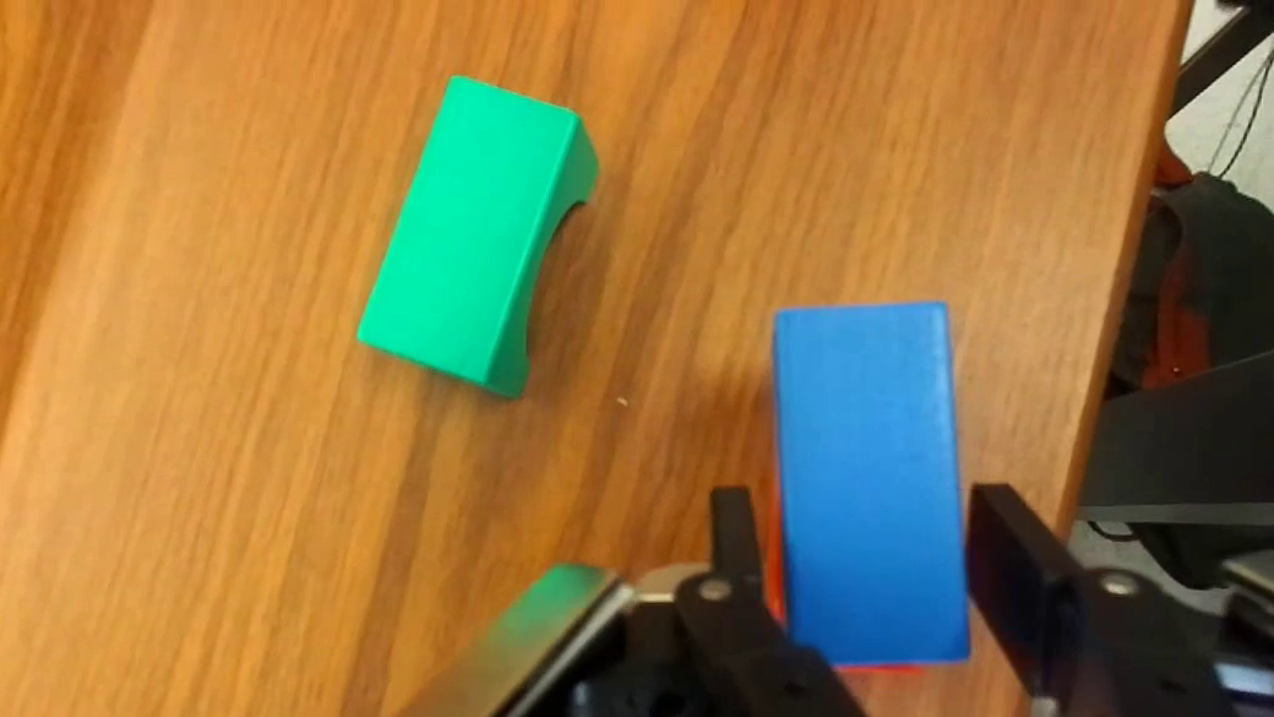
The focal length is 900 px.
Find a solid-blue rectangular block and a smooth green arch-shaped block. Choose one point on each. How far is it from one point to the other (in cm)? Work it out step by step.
Solid-blue rectangular block: at (872, 483), depth ≈ 15.3 cm
Smooth green arch-shaped block: at (478, 233), depth ≈ 18.9 cm
Difference across the image ≈ 9.2 cm
Depth difference = 18.9 - 15.3 = 3.6 cm
Distance = √(difference across the image² + depth difference²) = √(9.2² + 3.6²) = 9.9 cm
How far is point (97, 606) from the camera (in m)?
0.213
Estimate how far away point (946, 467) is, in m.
0.153
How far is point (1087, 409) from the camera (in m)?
0.210
